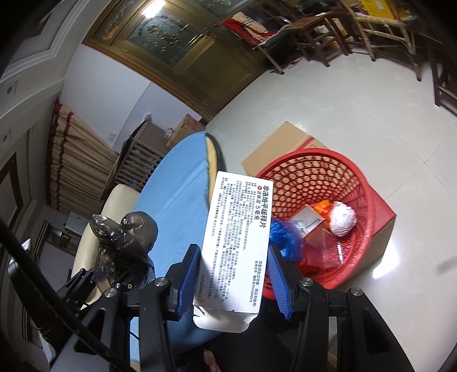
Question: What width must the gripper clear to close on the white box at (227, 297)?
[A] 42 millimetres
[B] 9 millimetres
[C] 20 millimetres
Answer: [A] 42 millimetres

